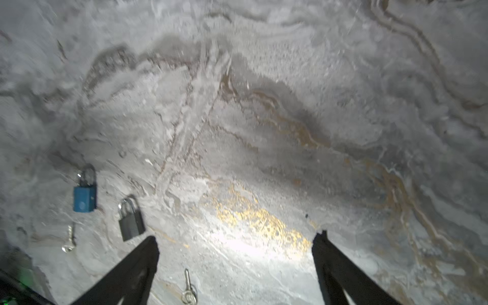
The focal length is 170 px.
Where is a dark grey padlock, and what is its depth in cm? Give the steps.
Pixel: (131, 224)
Endpoints: (125, 198), (134, 236)
Size in pixels = sqrt((134 - 125)^2 + (236 - 198)^2) = 39 px
True size: about 5.3 cm
Depth = focal length * true size / size in pixels = 170 * 5.3 / 39 = 23.1 cm
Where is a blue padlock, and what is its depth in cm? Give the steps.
Pixel: (85, 191)
Endpoints: (85, 167), (85, 212)
Size in pixels = 212 - 167 = 45 px
True size: about 6.7 cm
Depth = focal length * true size / size in pixels = 170 * 6.7 / 45 = 25.3 cm
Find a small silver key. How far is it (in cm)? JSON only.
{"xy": [188, 295], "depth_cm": 20.1}
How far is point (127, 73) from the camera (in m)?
0.25
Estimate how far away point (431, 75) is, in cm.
13.6
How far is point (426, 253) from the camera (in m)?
0.13
